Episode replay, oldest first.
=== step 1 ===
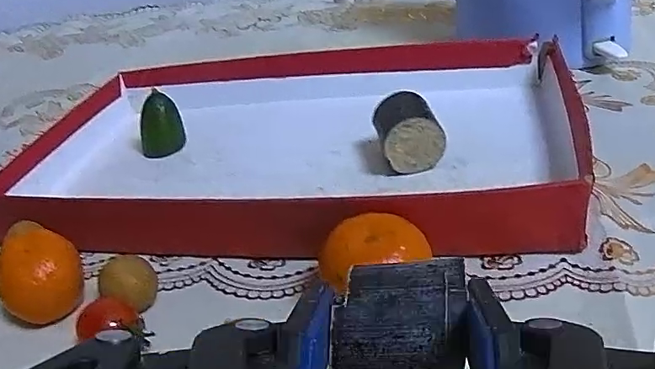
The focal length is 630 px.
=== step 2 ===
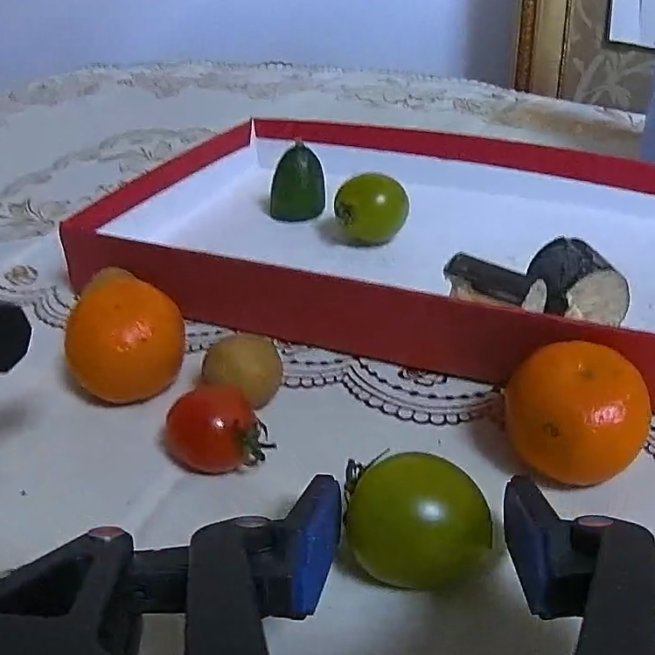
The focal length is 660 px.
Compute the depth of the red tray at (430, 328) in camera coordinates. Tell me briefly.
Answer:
Close to 222 millimeters.
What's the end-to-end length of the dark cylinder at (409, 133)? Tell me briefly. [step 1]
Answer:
It's about 47 millimeters long.
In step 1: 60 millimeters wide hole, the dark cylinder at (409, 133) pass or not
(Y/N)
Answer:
Y
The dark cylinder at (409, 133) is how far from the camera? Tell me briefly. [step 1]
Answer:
Somewhere near 324 millimeters.
